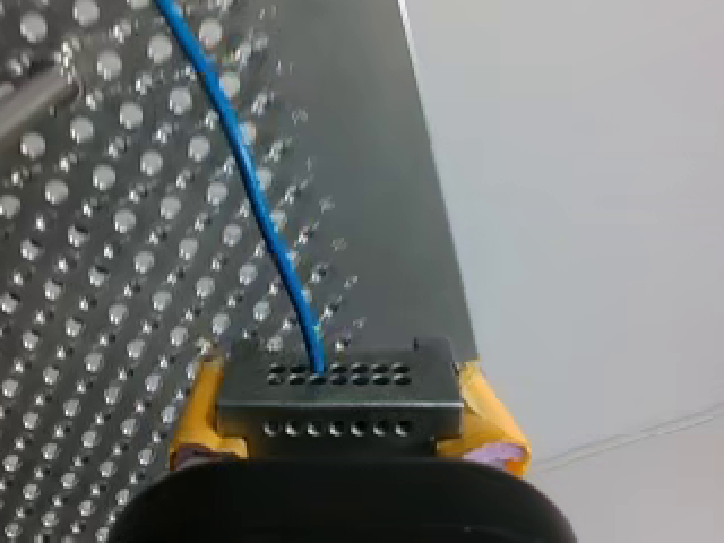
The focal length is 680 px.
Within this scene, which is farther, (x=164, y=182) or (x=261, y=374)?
(x=164, y=182)

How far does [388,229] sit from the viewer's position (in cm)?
30.2

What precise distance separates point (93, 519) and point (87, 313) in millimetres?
122

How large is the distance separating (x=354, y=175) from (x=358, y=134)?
0.017 meters

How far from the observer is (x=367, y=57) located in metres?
0.270

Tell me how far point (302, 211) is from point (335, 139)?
0.034m

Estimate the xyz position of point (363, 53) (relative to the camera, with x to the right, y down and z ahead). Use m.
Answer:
(0.000, -0.085, 0.269)

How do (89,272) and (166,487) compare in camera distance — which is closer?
(166,487)

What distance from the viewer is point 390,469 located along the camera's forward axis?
0.094 m

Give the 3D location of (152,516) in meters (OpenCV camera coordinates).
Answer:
(-0.027, 0.032, 0.086)

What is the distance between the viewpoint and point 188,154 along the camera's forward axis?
0.274m

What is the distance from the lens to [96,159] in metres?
0.268

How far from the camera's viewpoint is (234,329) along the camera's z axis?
31.0 cm

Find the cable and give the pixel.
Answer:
[281, 256]

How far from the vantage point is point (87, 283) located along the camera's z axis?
28.9cm

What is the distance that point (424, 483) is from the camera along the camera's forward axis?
9.1 centimetres

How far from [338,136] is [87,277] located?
0.403 feet
